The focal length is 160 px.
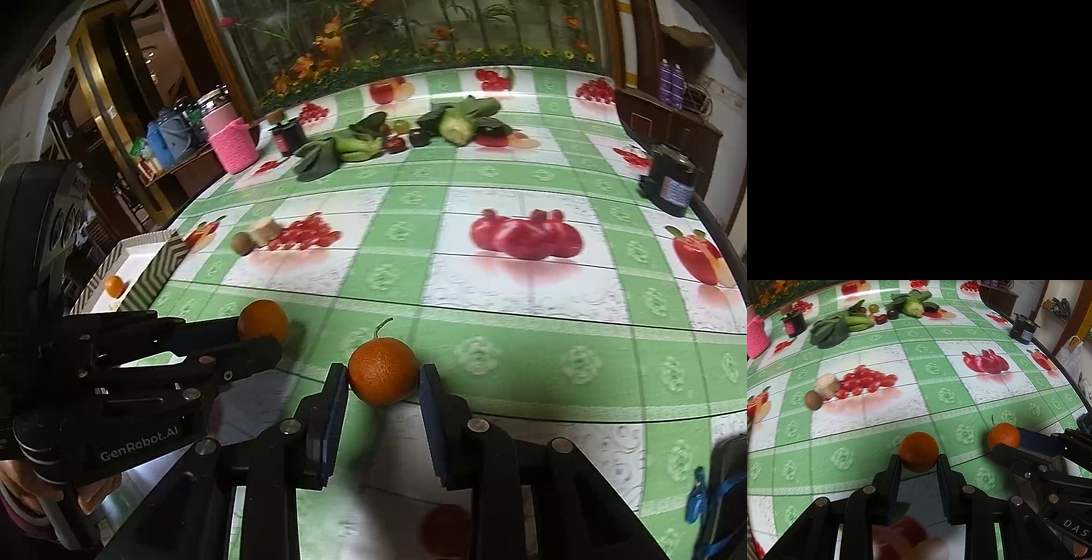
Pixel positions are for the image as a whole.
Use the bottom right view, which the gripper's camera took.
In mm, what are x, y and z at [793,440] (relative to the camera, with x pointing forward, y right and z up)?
(144, -145, -24)

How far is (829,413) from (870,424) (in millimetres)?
54

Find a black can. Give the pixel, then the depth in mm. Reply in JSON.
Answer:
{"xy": [1023, 329], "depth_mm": 274}

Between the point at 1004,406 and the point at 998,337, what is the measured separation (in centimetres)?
20.8

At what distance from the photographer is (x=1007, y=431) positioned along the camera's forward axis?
0.13 m

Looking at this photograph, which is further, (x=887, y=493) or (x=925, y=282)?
(x=925, y=282)

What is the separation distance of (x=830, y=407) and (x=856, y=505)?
14.1 cm

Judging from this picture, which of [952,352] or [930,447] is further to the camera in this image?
[952,352]

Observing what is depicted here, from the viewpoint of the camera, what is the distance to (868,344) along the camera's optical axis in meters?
0.24

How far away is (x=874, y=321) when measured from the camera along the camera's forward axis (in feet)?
0.95

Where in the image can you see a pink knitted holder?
(753, 335)

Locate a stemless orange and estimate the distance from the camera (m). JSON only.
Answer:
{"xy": [918, 451], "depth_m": 0.111}

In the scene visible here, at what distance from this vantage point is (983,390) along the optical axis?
0.20 meters

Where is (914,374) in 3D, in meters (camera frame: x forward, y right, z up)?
(0.205, -0.006, 0.059)

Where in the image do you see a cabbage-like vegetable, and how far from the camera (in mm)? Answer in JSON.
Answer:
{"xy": [914, 307], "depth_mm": 285}

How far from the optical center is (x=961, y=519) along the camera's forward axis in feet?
0.22

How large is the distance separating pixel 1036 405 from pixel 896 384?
20.6 cm

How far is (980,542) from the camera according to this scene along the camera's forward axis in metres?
0.04

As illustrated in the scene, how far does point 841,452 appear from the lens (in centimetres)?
14.4

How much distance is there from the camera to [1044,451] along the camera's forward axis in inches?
4.59

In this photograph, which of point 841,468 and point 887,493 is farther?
point 841,468

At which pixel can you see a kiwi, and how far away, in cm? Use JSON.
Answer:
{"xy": [813, 399], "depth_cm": 15.6}

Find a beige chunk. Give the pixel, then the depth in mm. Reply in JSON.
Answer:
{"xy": [827, 384], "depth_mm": 165}
